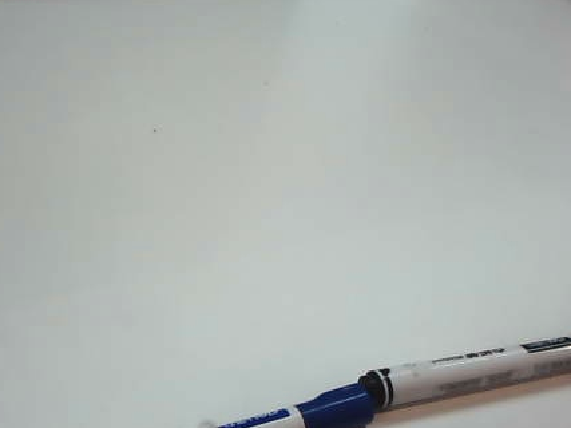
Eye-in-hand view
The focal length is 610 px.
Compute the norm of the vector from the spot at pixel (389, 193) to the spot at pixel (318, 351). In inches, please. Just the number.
5.6
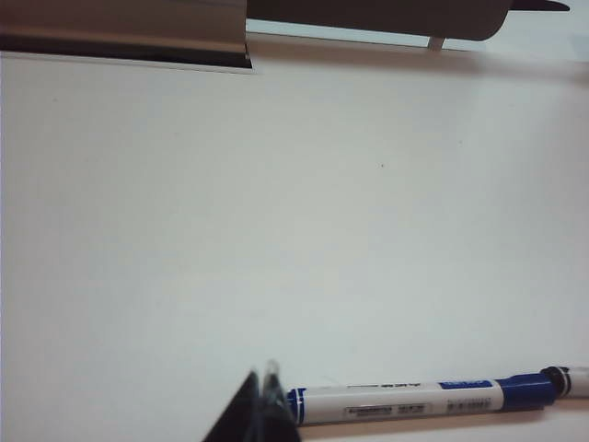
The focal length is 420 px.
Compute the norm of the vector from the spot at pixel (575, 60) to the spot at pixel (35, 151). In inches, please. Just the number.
34.5
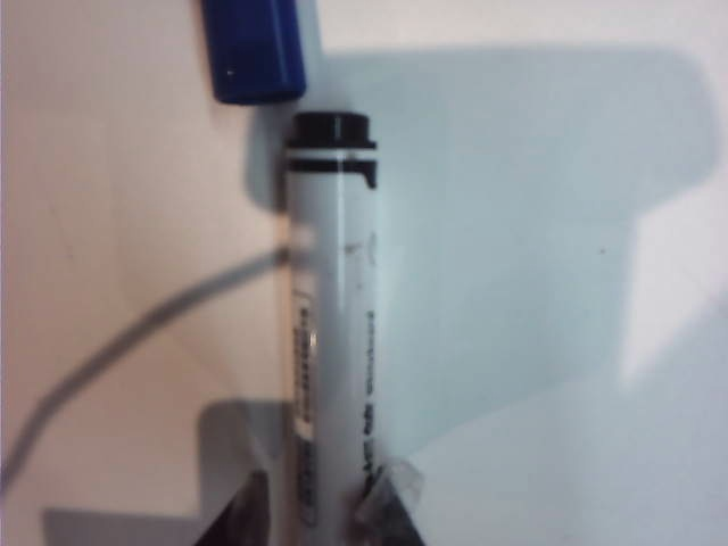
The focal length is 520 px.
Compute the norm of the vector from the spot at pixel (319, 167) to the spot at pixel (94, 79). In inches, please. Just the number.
2.0
